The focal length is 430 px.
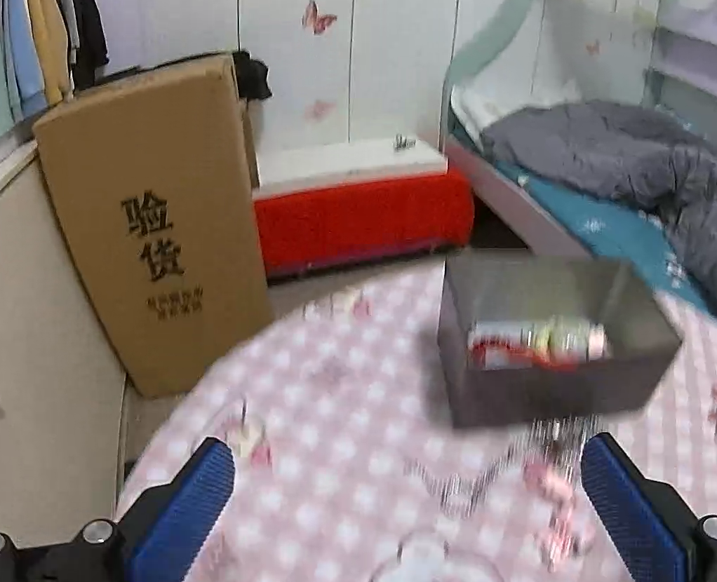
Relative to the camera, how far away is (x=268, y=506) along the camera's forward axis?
0.716 feet

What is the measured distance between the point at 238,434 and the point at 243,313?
859mm

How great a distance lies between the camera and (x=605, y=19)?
1.451 metres

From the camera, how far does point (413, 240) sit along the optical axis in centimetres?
153.4

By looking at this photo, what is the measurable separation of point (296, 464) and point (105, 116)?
78.9 cm

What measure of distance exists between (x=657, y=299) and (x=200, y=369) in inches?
44.18

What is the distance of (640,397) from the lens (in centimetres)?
23.5

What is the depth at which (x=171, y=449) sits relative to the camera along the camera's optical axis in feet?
0.811

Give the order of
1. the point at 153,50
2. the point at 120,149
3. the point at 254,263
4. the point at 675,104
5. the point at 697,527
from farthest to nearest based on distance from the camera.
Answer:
the point at 675,104 → the point at 153,50 → the point at 254,263 → the point at 120,149 → the point at 697,527

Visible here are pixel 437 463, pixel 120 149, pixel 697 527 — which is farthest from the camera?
pixel 120 149

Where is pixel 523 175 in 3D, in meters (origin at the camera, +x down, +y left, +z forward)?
(-0.367, -0.502, 1.247)

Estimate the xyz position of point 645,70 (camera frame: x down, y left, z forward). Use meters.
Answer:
(-1.164, -1.404, 1.634)

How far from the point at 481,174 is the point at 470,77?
45.4 cm

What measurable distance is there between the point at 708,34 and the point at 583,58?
0.680 m

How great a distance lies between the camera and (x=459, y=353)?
0.765 feet

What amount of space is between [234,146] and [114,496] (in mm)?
856

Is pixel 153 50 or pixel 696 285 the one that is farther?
pixel 153 50

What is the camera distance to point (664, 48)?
1522 millimetres

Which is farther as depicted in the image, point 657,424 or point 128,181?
point 128,181

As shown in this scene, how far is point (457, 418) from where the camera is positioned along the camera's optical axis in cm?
24.9

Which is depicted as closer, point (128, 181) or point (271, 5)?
point (128, 181)

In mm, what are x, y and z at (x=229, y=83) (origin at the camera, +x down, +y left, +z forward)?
(-412, 266, 767)

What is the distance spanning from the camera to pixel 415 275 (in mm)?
377
